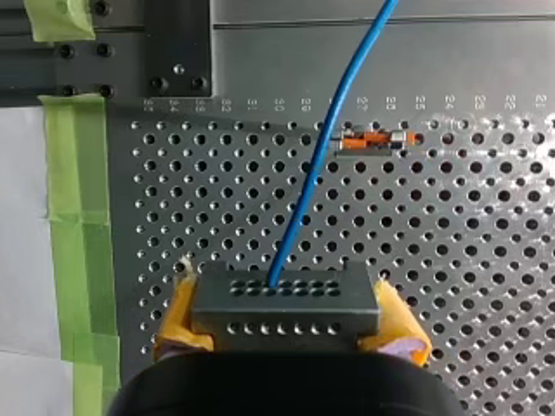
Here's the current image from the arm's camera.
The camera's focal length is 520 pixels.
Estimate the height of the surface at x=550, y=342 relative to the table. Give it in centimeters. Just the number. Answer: 0.0
